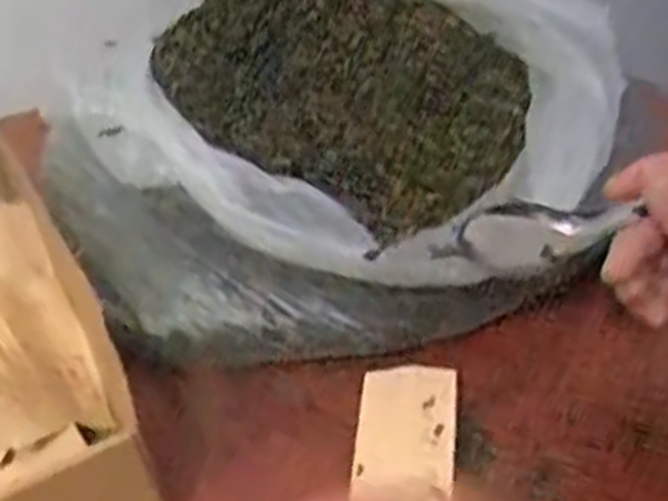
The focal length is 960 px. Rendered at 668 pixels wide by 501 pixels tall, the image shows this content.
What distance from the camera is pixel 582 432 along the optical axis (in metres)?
0.476

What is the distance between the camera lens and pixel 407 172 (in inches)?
23.25

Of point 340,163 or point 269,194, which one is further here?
point 340,163

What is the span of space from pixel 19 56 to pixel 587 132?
0.491m

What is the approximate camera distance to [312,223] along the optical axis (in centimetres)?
48.4

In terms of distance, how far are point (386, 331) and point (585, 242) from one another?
121 mm

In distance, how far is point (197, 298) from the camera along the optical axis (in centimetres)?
53.5

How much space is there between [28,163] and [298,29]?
0.193 meters

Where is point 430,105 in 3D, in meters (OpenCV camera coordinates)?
(0.059, -0.088, 0.591)

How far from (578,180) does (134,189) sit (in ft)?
0.895

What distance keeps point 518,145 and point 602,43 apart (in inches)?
3.09

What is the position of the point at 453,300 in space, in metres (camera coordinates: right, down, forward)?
(0.063, 0.026, 0.504)

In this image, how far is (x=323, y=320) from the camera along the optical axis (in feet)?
1.758

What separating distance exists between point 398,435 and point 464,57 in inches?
9.39

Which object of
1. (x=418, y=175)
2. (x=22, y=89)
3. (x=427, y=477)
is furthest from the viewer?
(x=22, y=89)

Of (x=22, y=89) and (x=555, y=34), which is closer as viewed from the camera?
(x=555, y=34)

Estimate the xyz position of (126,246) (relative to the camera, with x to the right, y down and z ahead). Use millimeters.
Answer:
(-119, -2, 553)

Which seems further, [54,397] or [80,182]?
[80,182]

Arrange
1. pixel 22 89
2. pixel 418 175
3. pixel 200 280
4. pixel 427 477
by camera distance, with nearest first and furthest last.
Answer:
pixel 427 477, pixel 200 280, pixel 418 175, pixel 22 89

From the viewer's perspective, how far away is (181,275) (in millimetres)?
537

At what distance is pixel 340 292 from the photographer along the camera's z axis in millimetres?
534

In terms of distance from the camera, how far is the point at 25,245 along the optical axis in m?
0.573

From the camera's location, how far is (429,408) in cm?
50.1
